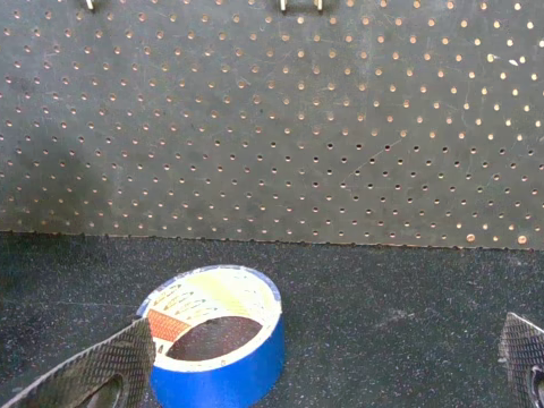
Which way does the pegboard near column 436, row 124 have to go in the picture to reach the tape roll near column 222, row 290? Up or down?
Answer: down
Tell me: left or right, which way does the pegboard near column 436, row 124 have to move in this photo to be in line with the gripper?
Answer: left
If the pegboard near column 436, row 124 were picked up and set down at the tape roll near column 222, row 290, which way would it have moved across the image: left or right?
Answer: left
